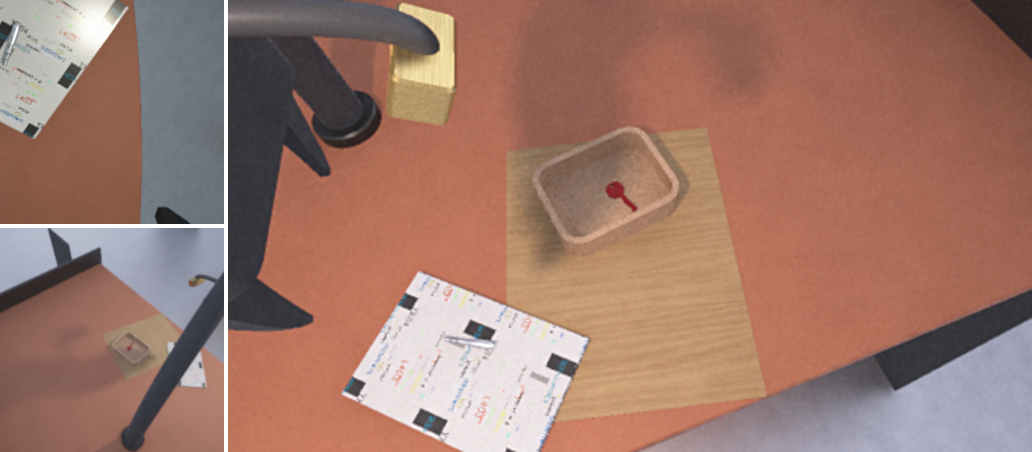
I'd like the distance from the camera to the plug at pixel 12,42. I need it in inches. The plug at pixel 12,42 sits about 14.5 inches away.
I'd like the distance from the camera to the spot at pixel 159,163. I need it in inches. The spot at pixel 159,163 sits about 70.6 inches away.
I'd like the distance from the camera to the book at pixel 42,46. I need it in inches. The book at pixel 42,46 sits about 15.4 inches away.
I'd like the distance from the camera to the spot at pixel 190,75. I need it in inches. The spot at pixel 190,75 sits about 62.7 inches away.
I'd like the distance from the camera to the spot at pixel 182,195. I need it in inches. The spot at pixel 182,195 sits about 77.4 inches away.
